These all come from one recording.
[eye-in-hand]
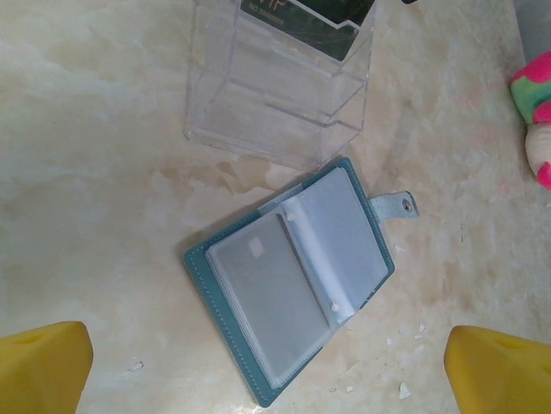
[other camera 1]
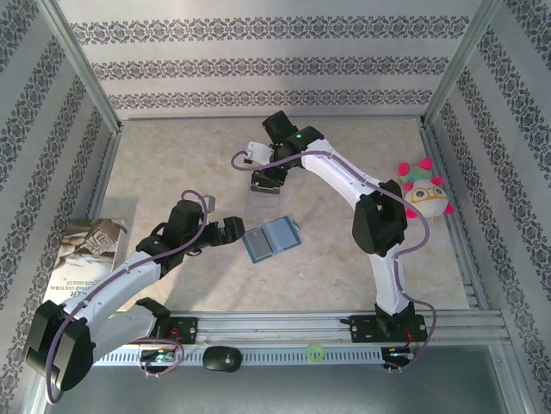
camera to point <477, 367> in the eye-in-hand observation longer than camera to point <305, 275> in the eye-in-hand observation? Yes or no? no
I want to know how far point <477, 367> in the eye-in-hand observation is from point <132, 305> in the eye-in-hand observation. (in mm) The actual distance between point <477, 367> in the eye-in-hand observation and point <132, 305> in the eye-in-hand observation is close to 152mm.
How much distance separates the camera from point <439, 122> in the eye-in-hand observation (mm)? The range from the camera to point <439, 122> in the eye-in-hand observation is 398mm.
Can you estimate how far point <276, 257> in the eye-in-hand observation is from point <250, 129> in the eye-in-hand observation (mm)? The Euclidean distance from point <250, 129> in the eye-in-hand observation to point <276, 257> in the eye-in-hand observation measures 87mm.
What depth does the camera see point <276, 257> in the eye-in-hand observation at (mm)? The camera sees point <276, 257> in the eye-in-hand observation at a depth of 225mm.
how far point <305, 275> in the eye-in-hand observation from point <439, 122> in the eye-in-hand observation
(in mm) The real-world distance between point <305, 275> in the eye-in-hand observation and point <439, 122> in the eye-in-hand observation is approximately 267mm.
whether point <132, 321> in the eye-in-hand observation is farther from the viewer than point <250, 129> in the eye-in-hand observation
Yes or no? no
